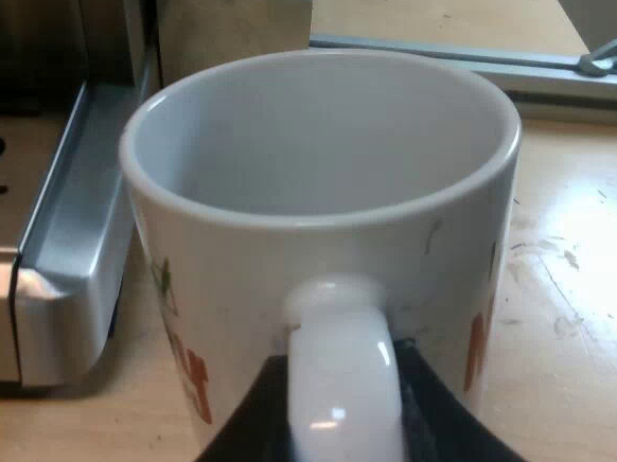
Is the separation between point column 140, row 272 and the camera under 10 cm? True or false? false
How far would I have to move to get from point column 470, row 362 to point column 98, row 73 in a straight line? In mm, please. roughly 226 mm
